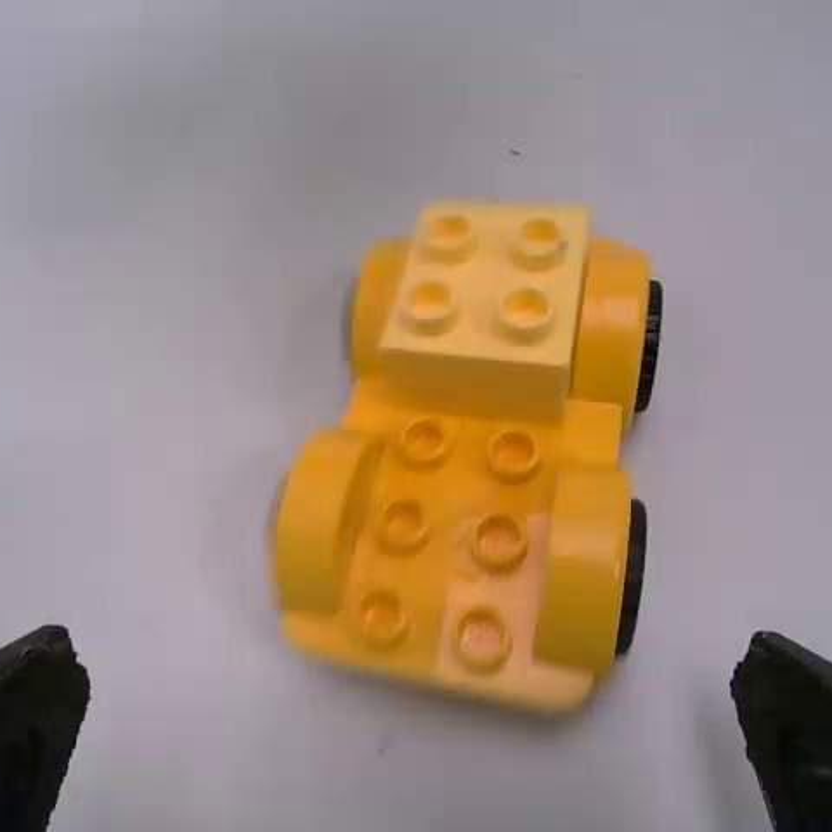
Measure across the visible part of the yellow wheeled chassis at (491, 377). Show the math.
Physical span ≈ 8.8 cm
Endpoints: (433, 685), (524, 203)
Span in the image = √((524 − 433)² + (685 − 203)²) = 491 px
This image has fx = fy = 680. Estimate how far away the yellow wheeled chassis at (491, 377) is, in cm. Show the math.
Depth = focal length × physical span / span in the image = 680 × 8.8 / 491 = 12.2 cm
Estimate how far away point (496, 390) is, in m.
0.12
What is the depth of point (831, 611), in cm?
12.0
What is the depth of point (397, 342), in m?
0.12
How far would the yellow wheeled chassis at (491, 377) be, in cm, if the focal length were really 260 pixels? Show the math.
Depth = focal length × physical span / span in the image = 260 × 8.8 / 491 = 4.7 cm
